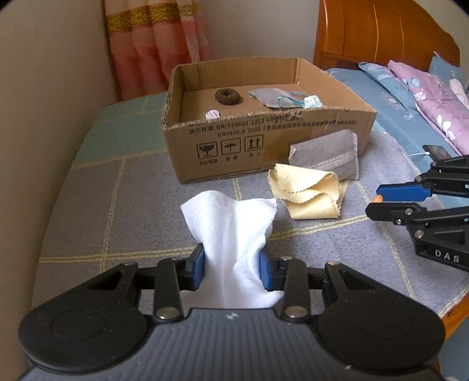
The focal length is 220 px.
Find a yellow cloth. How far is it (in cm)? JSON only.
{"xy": [310, 193], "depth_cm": 20.4}
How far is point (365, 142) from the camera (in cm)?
24.7
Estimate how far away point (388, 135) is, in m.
0.310
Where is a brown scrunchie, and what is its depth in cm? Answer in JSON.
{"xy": [228, 97], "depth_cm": 33.2}
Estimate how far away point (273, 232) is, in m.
0.206
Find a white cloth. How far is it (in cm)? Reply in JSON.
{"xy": [233, 230], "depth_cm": 15.6}
